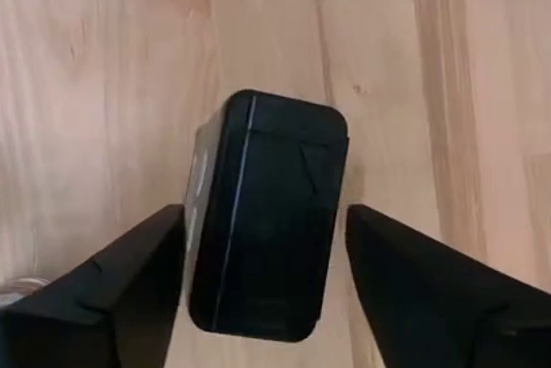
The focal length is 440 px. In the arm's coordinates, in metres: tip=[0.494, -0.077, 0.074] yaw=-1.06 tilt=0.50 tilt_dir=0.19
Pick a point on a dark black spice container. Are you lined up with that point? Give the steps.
Dark black spice container: pixel (270, 148)
Where the gripper would land: (264, 229)
Gap right in the image: about -0.001 m
Gap up in the image: about 0.019 m
Image right, in the arm's axes = (cos(yaw), sin(yaw)) = (cos(-1.06), sin(-1.06)) = (0.489, -0.872)
Image up, in the arm's axes = (-sin(yaw), cos(yaw)) = (0.872, 0.489)
Move = gap right * image right + gap up * image up = -0.001 * (0.489, -0.872) + 0.019 * (0.872, 0.489) = (0.016, 0.010) m
Goal = tip + move = (0.494, -0.077) + (0.016, 0.010) = (0.510, -0.067) m
Length of the move = sqrt(0.016^2 + 0.010^2) = 0.019 m
Lined up (within 0.02 m)? 0.019 < 0.02, so yes
